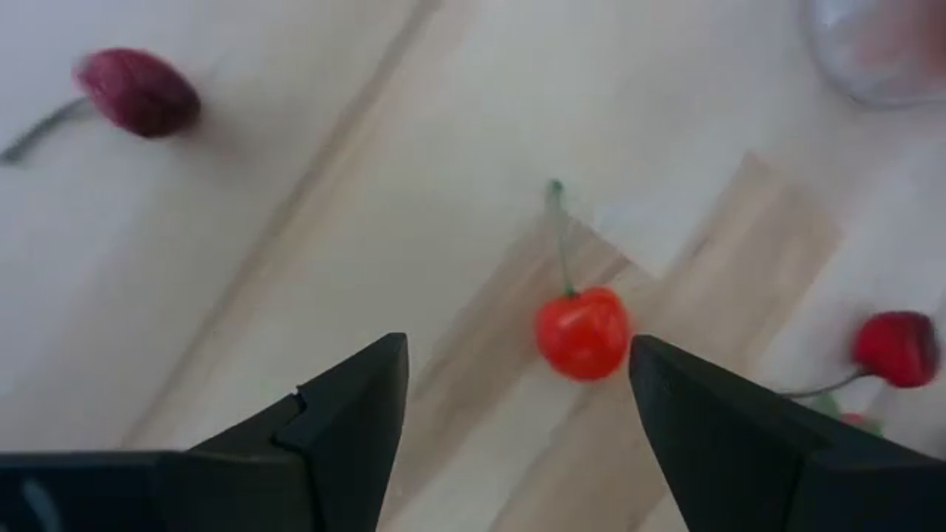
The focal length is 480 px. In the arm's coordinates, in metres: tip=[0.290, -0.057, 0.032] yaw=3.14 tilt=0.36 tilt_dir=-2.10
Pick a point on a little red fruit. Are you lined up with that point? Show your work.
Little red fruit: at (583, 322)
Where the gripper would land: (492, 332)
Gap right in the picture ≈ 0.021 m
Gap up in the picture ≈ 0.004 m
Picture right, in the arm's axes = (cos(yaw), sin(yaw)) = (cos(3.14), sin(3.14)) = (-1.000, 0.002)
Picture up, in the arm's axes = (-sin(yaw), cos(yaw)) = (-0.002, -1.000)
Move = gap right × picture right + gap up × picture up = 0.021 × (-1.000, 0.002) + 0.004 × (-0.002, -1.000) = (-0.021, -0.004) m
New position = tip + move = (0.290, -0.057) + (-0.021, -0.004) = (0.269, -0.061) m
Distance to move = √((-0.021)² + (-0.004)²) = 0.021 m
Lined up (within 0.02 m)? 0.021 ≥ 0.02, so no
